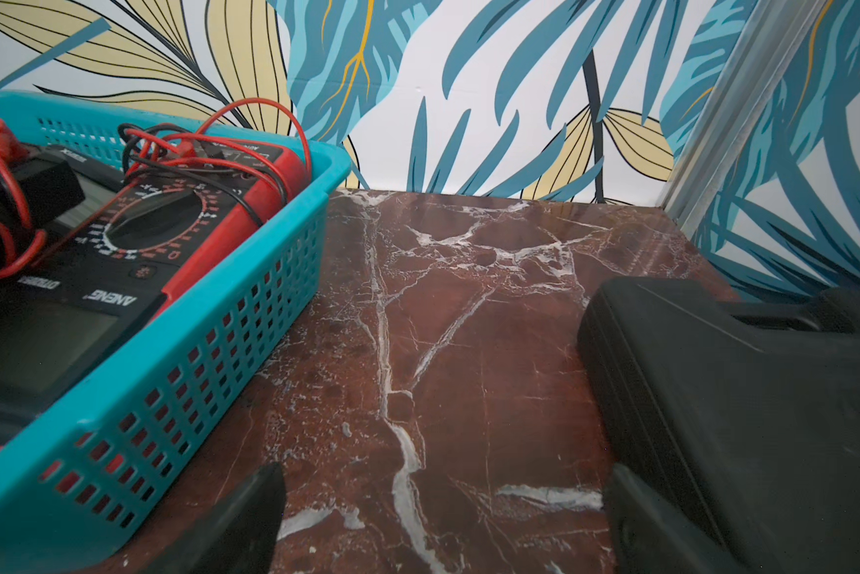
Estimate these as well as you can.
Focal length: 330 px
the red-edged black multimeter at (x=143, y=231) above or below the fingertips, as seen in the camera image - Above.
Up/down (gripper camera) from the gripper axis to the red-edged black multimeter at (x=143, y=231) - Up.
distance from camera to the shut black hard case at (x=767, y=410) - 156 mm.
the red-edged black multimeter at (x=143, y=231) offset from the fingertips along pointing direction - 100 mm.
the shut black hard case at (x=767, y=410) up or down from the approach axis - Down.
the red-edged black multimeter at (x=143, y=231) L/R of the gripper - Left.
